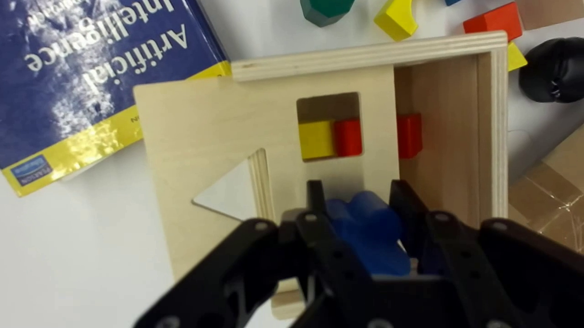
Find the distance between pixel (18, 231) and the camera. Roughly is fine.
305 millimetres or so.
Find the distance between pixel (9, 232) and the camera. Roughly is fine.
304 millimetres or so.
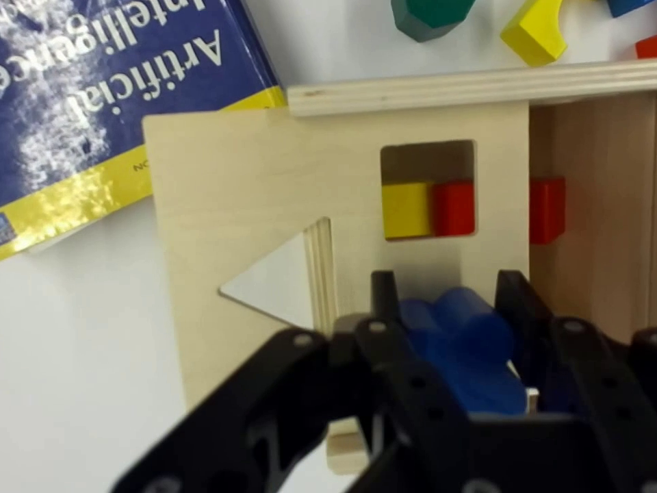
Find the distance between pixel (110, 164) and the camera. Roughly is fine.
257 millimetres or so.
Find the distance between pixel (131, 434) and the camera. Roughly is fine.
343 millimetres or so.
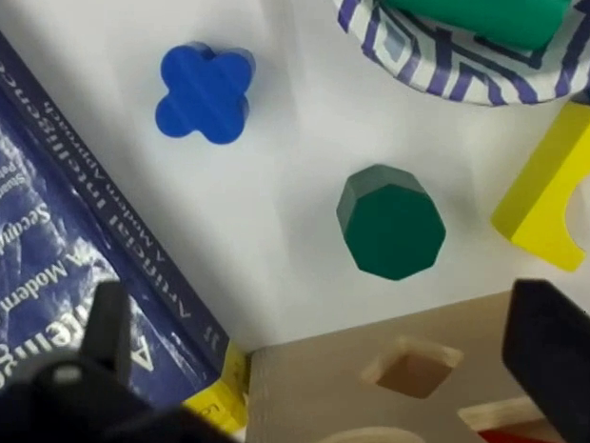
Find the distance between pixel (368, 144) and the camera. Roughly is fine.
323 millimetres or so.
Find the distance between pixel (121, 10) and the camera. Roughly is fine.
302 millimetres or so.
